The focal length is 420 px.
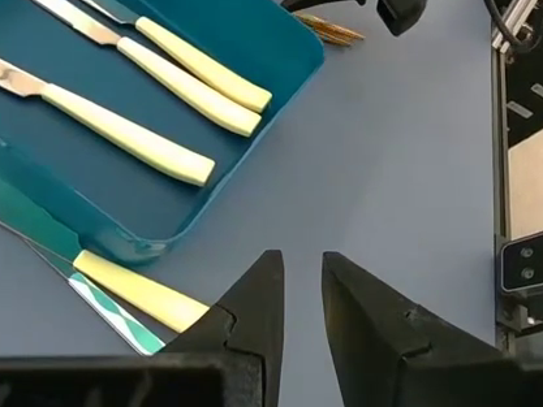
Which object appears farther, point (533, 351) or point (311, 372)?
point (533, 351)

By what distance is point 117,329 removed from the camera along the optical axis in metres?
0.212

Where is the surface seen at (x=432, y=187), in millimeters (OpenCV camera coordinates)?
(135, -13, 354)

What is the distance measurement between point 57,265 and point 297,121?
0.639 ft

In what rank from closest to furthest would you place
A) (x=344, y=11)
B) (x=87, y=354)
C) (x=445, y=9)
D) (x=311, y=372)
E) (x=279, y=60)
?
(x=87, y=354), (x=311, y=372), (x=279, y=60), (x=344, y=11), (x=445, y=9)

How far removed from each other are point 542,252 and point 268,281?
0.980 feet

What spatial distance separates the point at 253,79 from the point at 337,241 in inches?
5.18

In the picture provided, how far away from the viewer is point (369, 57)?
0.396 meters

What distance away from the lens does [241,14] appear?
0.919 ft

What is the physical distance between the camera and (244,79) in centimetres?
30.1

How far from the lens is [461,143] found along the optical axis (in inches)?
15.65

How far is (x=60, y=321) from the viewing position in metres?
0.206

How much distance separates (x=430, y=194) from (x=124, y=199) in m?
0.242

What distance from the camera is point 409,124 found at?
1.240 feet

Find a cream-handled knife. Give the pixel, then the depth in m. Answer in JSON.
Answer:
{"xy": [126, 288], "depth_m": 0.219}

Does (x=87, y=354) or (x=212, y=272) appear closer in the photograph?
(x=87, y=354)

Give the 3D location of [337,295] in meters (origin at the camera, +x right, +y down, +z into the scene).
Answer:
(0.014, 0.019, 0.090)

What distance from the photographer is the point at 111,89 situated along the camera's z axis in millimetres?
270
